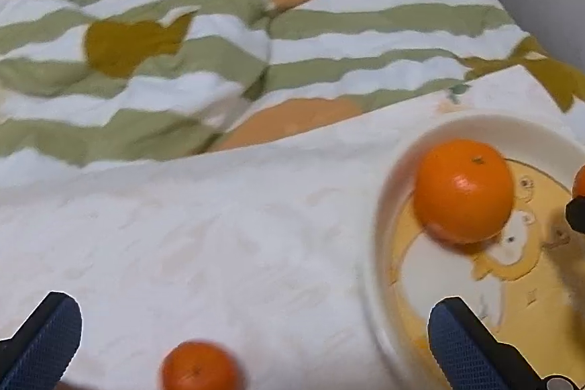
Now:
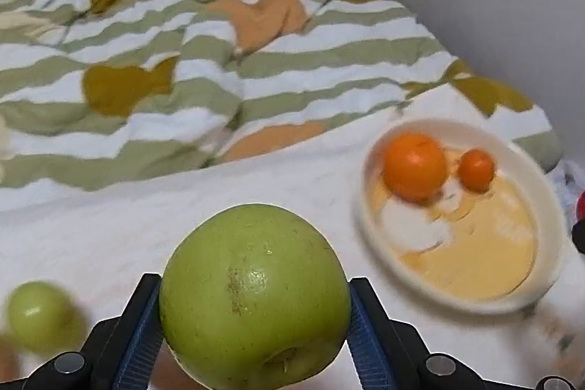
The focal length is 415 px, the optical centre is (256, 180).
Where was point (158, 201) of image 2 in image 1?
[90, 209]
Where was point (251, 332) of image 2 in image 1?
out of view
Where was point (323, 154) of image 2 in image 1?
[331, 155]
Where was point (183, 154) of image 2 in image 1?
[179, 129]
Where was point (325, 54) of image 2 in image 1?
[373, 16]
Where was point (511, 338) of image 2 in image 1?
out of view
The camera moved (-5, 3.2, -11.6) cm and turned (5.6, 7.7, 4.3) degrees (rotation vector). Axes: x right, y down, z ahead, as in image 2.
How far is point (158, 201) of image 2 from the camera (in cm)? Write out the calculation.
In image 1: (90, 209)
Lens distortion: too large to triangulate
Estimated depth ≈ 33.9 cm
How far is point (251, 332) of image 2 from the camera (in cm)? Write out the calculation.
In image 1: out of view, so can't triangulate
Estimated depth ≈ 8.7 cm
